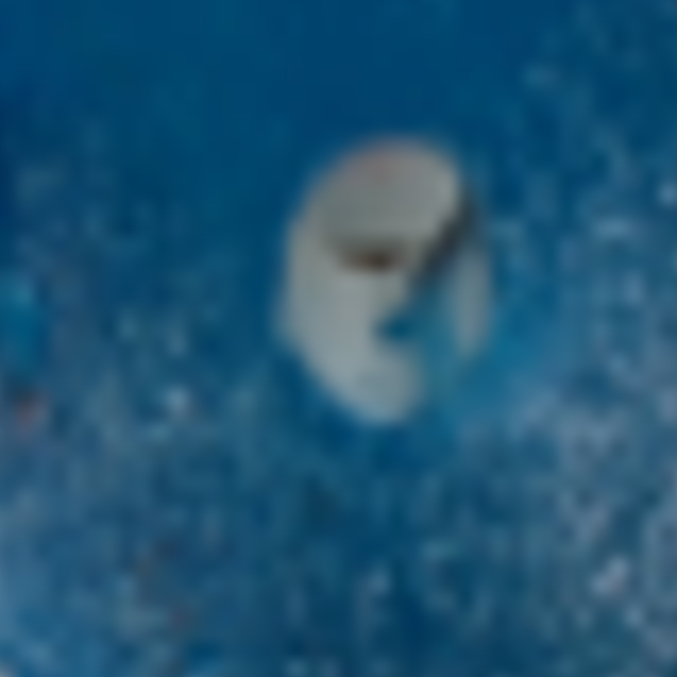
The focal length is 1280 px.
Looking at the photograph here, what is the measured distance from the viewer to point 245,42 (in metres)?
0.103

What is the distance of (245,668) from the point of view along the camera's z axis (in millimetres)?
124

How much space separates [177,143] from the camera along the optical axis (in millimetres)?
106

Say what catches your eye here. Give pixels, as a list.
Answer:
- blue gear (346,380)

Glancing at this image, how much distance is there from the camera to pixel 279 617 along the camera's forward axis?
123 mm

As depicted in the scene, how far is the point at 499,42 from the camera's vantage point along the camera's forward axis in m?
0.103

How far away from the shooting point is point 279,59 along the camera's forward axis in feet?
0.339

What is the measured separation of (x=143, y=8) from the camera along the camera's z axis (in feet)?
0.330
